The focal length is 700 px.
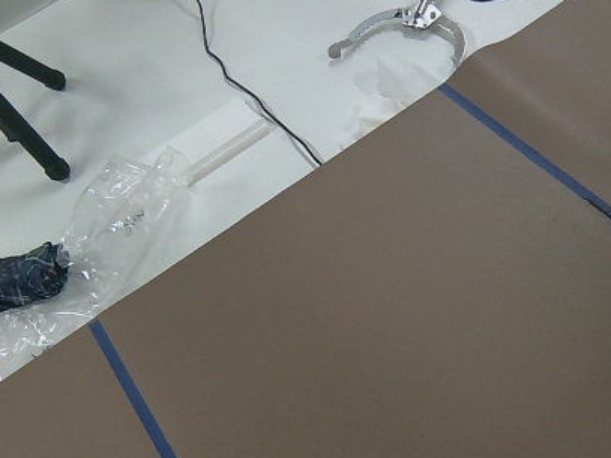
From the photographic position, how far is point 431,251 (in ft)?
1.927

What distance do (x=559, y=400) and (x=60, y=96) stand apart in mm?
803

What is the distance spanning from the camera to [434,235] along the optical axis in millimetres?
597

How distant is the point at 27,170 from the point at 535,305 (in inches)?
26.99

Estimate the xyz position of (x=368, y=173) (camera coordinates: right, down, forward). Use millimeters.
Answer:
(59, -52, 656)

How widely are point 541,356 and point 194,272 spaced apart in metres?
0.311

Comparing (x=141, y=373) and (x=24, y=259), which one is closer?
(x=141, y=373)

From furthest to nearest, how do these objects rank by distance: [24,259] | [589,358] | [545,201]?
[24,259], [545,201], [589,358]

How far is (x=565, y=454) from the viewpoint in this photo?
1.506 ft

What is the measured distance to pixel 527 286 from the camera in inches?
21.42

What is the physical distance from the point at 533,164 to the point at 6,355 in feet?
1.860

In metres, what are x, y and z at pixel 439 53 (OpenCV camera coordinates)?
(0.168, -0.219, 0.882)

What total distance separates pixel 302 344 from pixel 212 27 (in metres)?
0.608

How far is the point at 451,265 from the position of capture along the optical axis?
0.574m

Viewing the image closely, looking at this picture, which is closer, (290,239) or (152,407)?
(152,407)

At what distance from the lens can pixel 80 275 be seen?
2.573ft

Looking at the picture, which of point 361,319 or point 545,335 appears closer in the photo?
point 545,335

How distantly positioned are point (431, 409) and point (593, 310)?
148 millimetres

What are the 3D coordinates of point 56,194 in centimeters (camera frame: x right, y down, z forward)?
(-30.5, -4.1, 90.2)

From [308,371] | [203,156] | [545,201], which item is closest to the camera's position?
[308,371]

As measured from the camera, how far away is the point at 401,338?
54.6 cm

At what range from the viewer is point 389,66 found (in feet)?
2.918

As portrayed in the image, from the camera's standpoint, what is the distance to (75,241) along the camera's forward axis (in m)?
0.805
